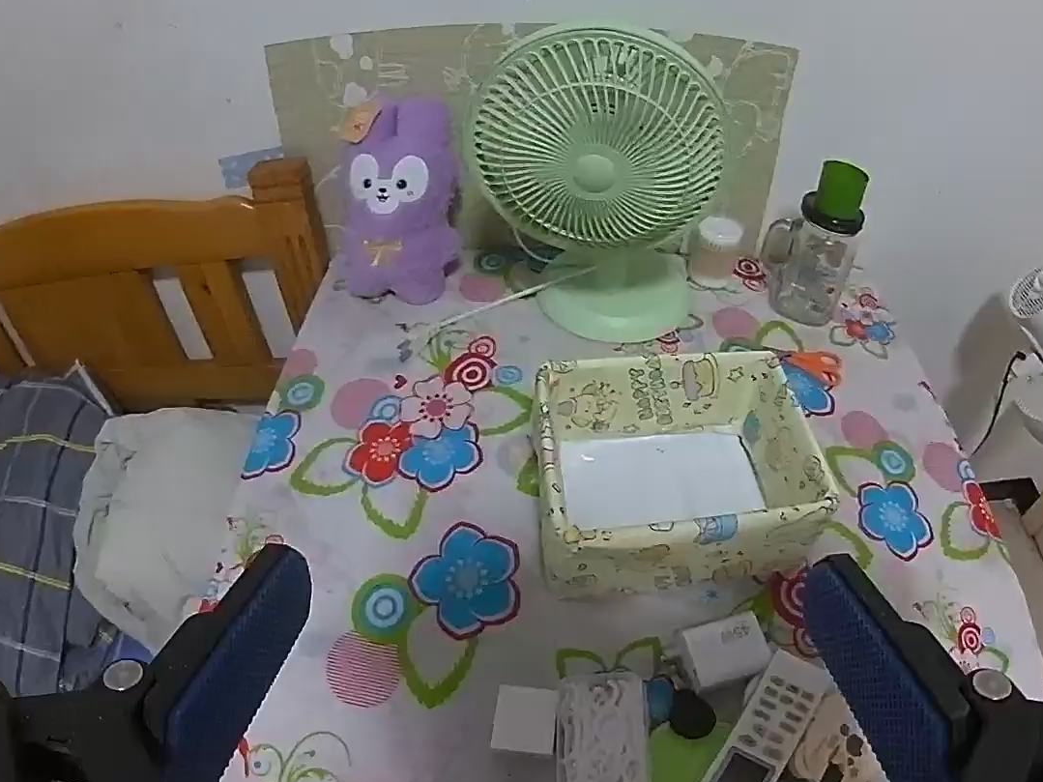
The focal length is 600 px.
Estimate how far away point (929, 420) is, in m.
0.54
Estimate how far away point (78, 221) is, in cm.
61.3
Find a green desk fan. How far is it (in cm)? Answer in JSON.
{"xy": [596, 129], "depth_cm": 40.9}
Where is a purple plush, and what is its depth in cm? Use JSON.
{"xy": [398, 237], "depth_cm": 60.1}
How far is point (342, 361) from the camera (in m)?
0.59
